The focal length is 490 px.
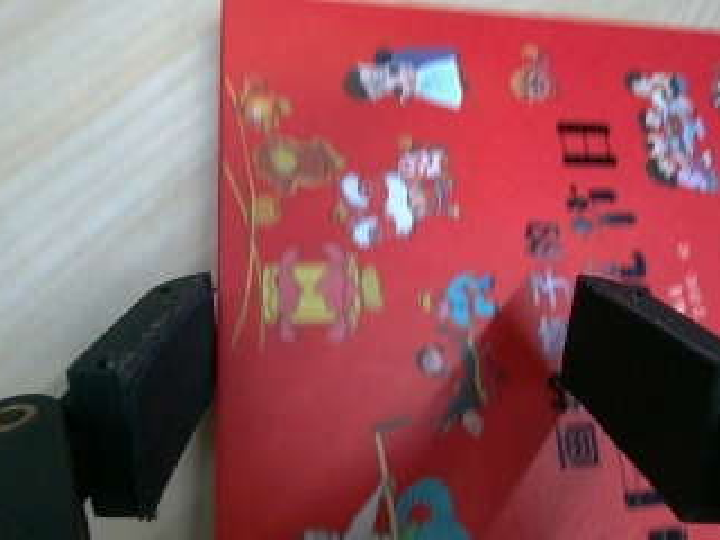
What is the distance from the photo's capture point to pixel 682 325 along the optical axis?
0.073 metres

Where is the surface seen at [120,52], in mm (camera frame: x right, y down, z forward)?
(-62, -56, 123)

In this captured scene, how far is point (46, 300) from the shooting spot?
4.10 inches

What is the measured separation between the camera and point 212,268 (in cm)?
10.4

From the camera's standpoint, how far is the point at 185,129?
121 millimetres

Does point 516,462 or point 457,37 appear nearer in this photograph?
point 516,462

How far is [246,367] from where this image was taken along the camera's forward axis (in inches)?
3.47

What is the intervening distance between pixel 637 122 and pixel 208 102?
0.110 metres

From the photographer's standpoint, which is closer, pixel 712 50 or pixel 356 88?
pixel 356 88

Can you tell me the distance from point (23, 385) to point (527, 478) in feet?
0.335

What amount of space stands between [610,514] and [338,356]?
0.193 ft

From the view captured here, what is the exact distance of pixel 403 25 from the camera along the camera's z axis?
0.388 ft

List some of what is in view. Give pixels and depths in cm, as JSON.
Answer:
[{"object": "red cover", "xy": [502, 226], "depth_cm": 10.4}]

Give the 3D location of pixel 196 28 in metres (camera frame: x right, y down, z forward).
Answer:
(-0.044, -0.065, 0.129)

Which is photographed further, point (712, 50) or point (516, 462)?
point (712, 50)

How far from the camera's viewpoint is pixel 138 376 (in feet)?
0.202

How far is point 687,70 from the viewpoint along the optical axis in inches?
5.37

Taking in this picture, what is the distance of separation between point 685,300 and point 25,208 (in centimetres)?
14.9
